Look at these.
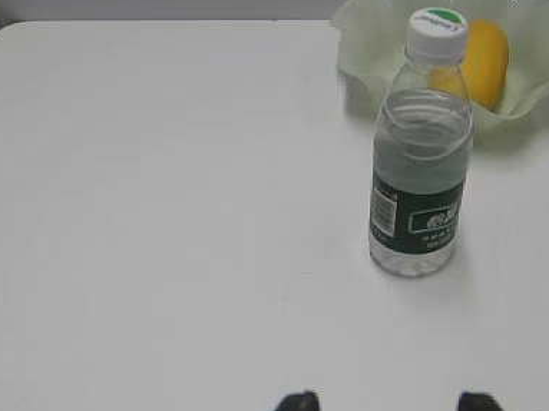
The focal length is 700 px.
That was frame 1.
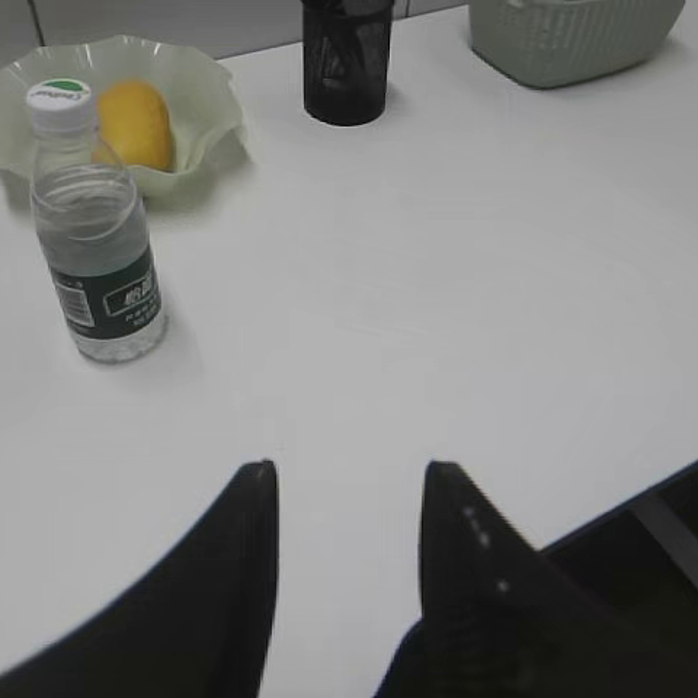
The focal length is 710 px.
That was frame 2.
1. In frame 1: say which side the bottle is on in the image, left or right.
right
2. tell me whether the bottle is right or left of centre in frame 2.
left
